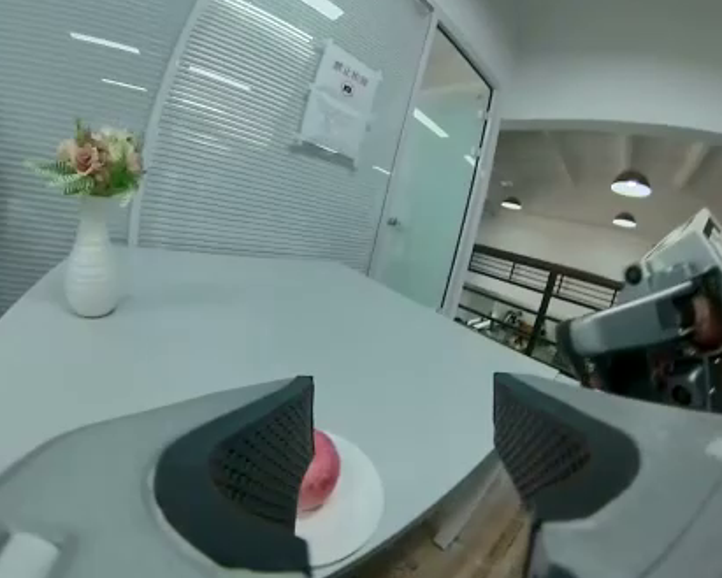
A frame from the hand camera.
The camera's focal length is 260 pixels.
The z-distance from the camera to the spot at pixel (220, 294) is 64.9 centimeters.
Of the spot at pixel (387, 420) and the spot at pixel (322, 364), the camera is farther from the spot at pixel (322, 364).
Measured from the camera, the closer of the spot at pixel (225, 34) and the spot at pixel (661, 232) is the spot at pixel (225, 34).
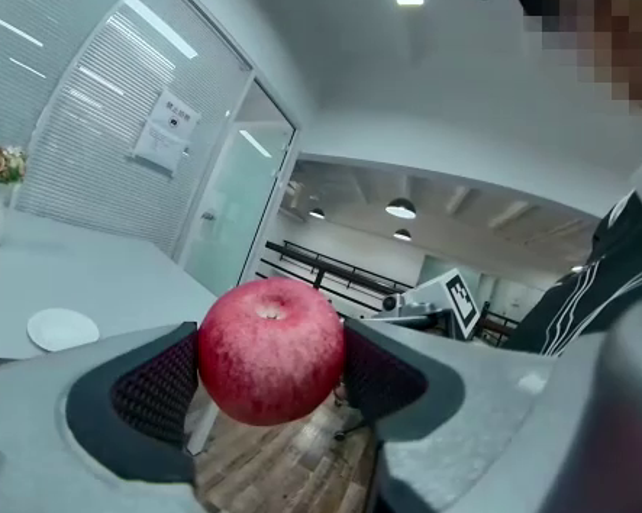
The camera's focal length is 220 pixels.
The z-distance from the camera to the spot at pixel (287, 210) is 646.5 centimeters.
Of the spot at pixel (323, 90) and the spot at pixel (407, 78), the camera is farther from the spot at pixel (323, 90).
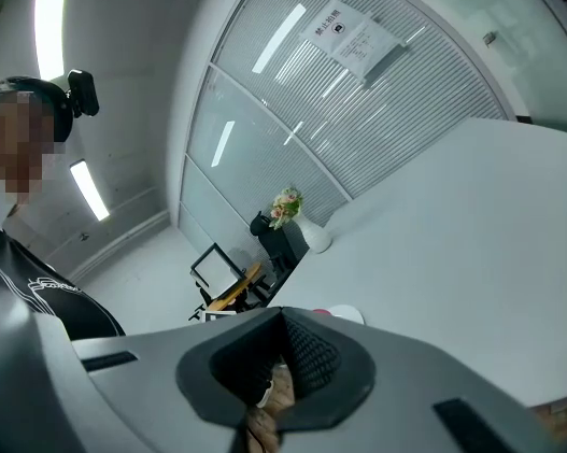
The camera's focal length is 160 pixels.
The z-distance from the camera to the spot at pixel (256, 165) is 137.8 centimeters.
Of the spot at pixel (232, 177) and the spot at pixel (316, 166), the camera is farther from the spot at pixel (232, 177).
